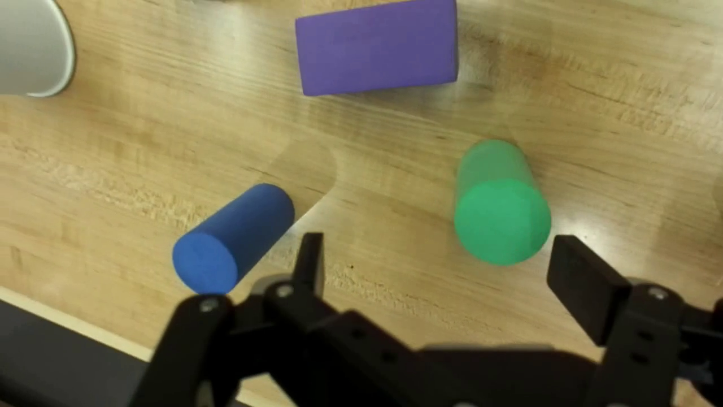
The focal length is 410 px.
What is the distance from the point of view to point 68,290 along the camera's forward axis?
0.370m

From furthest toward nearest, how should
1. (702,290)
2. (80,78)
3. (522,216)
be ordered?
(80,78) → (702,290) → (522,216)

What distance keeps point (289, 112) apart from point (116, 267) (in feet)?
0.700

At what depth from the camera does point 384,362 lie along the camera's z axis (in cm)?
8.1

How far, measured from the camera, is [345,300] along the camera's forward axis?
11.87 inches

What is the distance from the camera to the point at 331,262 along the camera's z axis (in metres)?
0.293

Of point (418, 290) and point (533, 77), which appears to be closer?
point (533, 77)

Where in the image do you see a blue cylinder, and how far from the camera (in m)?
(225, 239), 0.215 m

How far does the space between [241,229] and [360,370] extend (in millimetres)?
162

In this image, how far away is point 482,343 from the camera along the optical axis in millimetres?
287

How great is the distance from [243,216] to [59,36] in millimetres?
174

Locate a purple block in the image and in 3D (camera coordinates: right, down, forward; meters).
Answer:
[377,48], at (0.007, -0.072, 0.193)

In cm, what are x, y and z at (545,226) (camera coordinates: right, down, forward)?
(7.3, 0.9, 16.5)

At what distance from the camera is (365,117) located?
248 millimetres

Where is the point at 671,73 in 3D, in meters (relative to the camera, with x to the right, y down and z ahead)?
(0.151, -0.064, 0.202)

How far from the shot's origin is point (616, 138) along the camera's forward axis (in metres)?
0.219

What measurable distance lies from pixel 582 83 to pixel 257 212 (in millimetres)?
191

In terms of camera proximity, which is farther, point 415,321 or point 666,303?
point 415,321

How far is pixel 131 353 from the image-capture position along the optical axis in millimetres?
377

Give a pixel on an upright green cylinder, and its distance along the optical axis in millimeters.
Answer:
[502, 221], 168 millimeters
